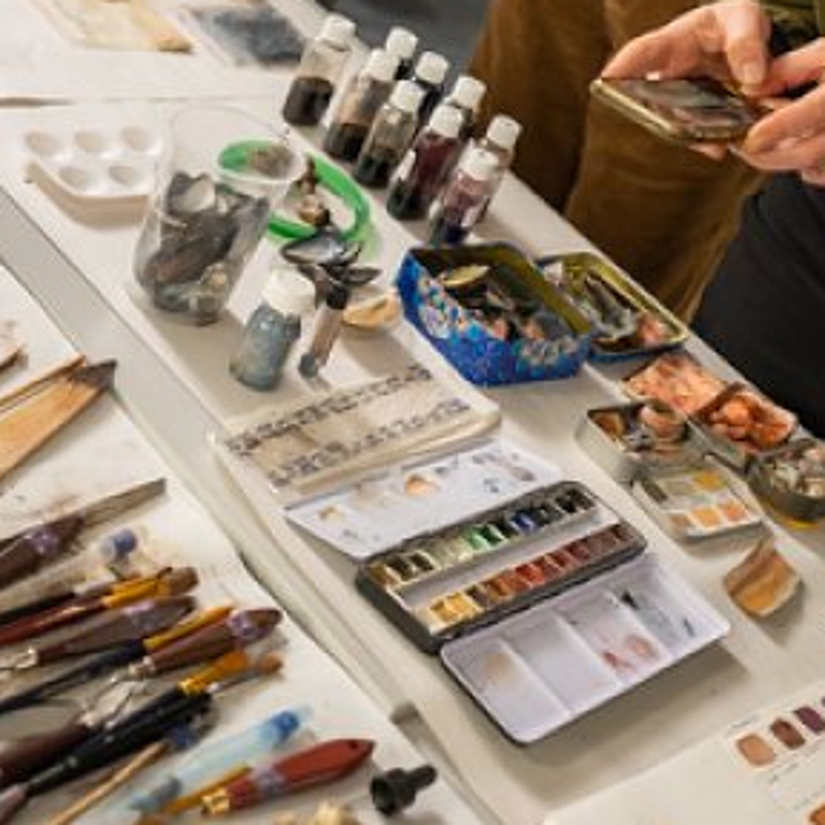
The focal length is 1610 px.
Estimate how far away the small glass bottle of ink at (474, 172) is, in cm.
152.9
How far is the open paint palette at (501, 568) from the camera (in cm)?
114.6
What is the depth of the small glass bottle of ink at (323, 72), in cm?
161.3
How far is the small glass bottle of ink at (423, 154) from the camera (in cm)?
154.4
